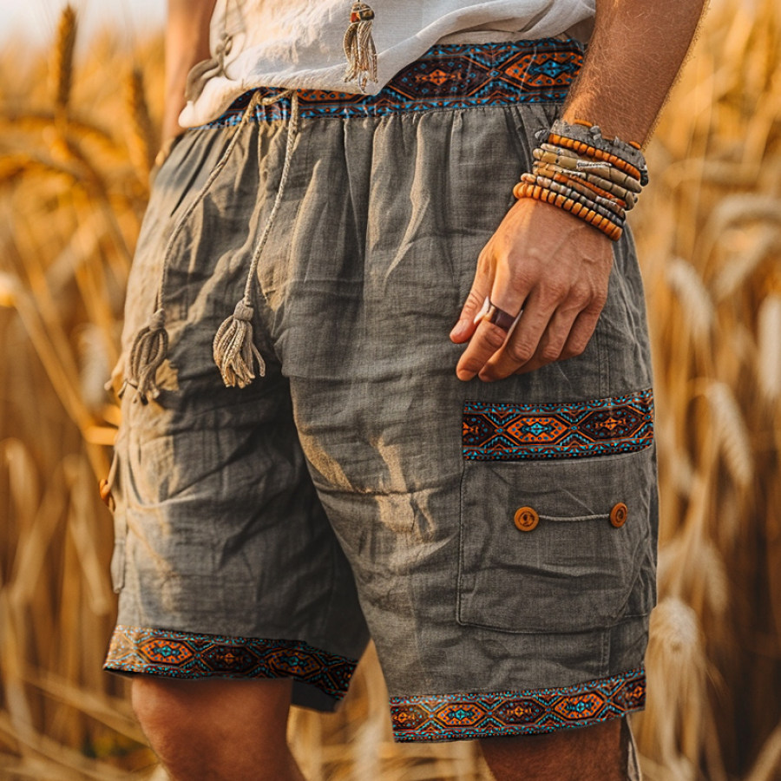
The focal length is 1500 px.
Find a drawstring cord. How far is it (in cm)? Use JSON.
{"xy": [241, 318], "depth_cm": 106.6}
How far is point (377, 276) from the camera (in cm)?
104.4
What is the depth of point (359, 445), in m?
1.056
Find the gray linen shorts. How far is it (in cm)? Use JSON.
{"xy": [381, 424], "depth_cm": 104.1}
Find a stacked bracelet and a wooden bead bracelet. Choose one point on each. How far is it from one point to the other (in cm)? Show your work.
Stacked bracelet: at (586, 175), depth ≈ 98.8 cm
Wooden bead bracelet: at (571, 208), depth ≈ 98.8 cm
Difference across the image ≈ 2.4 cm
Depth difference = 98.8 − 98.8 = 0.0 cm
Total distance = √(difference across the image² + depth difference²) = √(2.4² + 0.0²) = 2.4 cm
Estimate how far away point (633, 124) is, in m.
1.011
